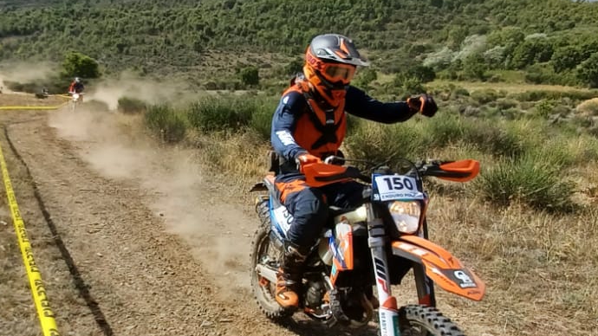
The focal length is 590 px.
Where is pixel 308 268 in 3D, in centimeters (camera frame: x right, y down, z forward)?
(4, 78, 459)

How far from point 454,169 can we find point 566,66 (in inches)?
1834

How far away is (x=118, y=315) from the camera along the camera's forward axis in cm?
506

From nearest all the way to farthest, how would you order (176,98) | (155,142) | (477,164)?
(477,164), (155,142), (176,98)

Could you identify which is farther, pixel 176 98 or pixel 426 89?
pixel 426 89

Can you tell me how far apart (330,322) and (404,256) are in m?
0.91

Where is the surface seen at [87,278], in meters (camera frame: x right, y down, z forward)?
(-2.22, 1.16, 5.84)

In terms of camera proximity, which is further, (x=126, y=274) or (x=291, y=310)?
(x=126, y=274)

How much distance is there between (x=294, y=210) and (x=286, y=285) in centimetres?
68

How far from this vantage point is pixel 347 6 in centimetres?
7731

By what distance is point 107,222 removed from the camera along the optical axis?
25.7ft

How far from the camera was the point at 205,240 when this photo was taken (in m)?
7.32

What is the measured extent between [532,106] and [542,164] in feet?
67.2

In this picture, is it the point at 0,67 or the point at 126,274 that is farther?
the point at 0,67

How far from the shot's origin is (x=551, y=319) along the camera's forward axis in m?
5.47

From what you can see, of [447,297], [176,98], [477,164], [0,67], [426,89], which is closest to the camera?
[477,164]

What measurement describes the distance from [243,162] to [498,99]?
23.1 m

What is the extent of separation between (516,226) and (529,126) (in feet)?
26.1

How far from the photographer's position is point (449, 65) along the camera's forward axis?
5255cm

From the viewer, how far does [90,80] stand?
115ft

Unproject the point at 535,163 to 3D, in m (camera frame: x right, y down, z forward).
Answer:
(3.22, -0.05, 8.95)

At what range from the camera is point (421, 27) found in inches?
2790

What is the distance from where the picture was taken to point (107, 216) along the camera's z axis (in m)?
8.10
